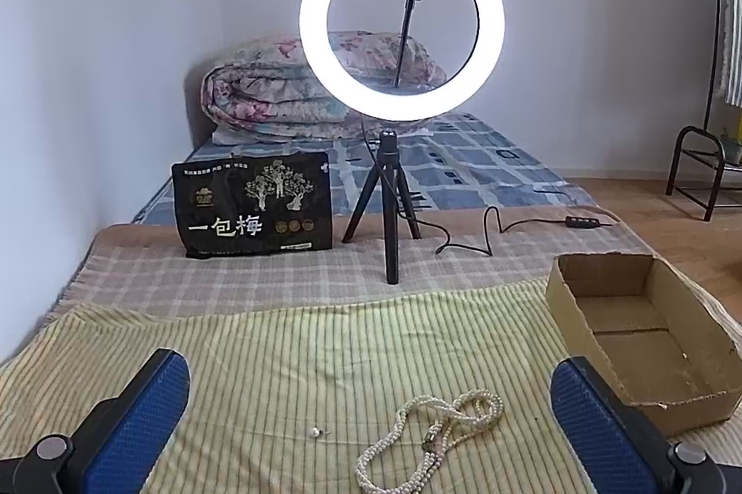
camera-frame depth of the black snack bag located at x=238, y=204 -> 62.0 centimetres.
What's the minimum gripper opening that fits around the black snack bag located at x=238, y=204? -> 14.2 centimetres.
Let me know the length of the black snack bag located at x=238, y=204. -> 23.1 centimetres.
